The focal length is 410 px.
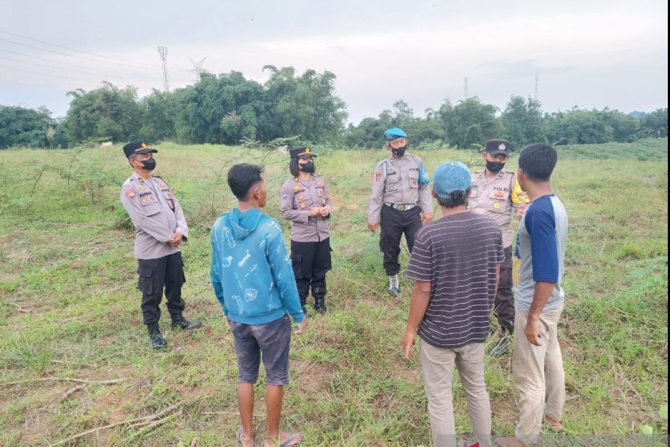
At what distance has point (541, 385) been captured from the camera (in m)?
2.19

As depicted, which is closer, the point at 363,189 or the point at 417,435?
the point at 417,435

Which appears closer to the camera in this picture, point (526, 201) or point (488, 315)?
point (488, 315)

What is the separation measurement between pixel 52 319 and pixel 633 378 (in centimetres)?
515

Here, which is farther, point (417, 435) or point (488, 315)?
point (417, 435)

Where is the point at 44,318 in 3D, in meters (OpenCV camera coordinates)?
(-2.95, 0.96, 4.12)

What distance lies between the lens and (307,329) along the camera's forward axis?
11.9 feet

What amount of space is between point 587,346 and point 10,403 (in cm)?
442

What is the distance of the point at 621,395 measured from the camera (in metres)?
2.78

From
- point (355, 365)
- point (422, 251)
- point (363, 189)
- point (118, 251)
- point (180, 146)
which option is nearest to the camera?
point (422, 251)

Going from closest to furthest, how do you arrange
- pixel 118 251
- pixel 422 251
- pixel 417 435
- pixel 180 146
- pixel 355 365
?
pixel 422 251, pixel 417 435, pixel 355 365, pixel 118 251, pixel 180 146

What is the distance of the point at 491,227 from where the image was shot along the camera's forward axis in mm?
1972

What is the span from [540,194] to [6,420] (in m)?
3.60

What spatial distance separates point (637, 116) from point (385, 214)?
170ft

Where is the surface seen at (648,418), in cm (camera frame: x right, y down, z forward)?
(200, 124, 259)

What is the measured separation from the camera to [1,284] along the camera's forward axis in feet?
16.2

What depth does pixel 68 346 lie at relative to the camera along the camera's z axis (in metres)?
3.57

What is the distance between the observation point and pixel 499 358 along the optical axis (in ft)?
10.5

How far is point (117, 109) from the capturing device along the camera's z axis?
100ft

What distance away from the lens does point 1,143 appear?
32875 mm

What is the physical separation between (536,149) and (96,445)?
3.05 metres

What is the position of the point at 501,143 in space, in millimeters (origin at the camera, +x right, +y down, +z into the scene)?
(1387, -665, 3387)

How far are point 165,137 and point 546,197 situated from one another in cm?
3644
